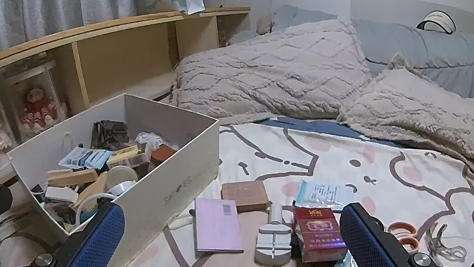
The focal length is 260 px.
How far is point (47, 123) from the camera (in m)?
0.596
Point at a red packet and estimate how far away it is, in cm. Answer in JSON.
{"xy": [317, 231], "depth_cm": 29.3}
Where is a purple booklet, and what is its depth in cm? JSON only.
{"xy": [218, 224], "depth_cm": 35.4}
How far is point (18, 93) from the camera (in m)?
0.550
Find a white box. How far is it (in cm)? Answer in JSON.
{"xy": [168, 190], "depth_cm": 35.3}
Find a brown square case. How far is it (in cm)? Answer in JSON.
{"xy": [244, 195], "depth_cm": 42.2}
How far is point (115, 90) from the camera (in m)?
0.996
